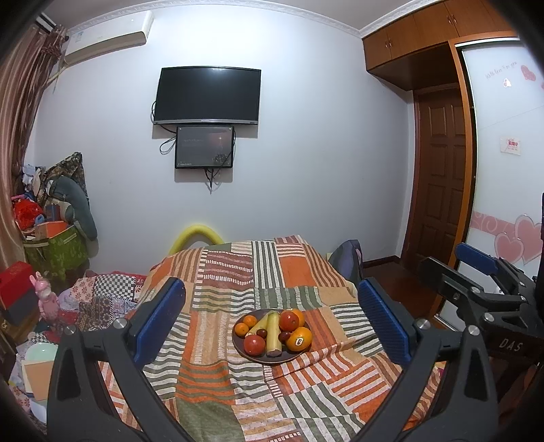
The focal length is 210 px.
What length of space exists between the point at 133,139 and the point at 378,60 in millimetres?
2143

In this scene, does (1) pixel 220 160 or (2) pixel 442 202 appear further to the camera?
(2) pixel 442 202

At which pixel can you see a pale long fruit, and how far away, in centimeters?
(273, 335), 41.4 centimeters

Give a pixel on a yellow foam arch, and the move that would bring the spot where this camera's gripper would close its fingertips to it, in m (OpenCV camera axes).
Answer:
(194, 230), offset (-0.549, 0.046, 1.276)

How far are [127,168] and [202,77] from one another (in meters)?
0.821

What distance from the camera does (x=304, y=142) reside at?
152.2 cm

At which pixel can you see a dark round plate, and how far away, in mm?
[258, 359], 380 mm

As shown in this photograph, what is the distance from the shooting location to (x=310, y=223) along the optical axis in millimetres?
1706

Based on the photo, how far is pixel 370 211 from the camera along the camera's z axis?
188.1 centimetres

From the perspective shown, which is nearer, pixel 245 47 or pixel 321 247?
pixel 245 47

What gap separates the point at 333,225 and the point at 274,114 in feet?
3.420

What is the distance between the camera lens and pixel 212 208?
1447 millimetres

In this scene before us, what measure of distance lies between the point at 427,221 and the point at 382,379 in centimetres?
199.4

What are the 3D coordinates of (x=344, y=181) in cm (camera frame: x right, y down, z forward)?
(61.4, -32.2, 170.7)

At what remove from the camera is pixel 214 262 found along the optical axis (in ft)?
2.332

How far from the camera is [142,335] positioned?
0.201 ft

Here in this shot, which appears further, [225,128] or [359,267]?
[359,267]

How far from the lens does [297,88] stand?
1394mm

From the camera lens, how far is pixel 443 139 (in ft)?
4.654

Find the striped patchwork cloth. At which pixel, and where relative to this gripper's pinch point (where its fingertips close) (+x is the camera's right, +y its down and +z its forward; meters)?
[238, 391], offset (-0.063, 0.284, 0.155)

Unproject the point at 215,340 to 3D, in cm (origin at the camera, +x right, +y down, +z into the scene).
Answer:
(-13.7, 28.9, 42.6)

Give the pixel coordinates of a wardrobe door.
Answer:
[503, 170]
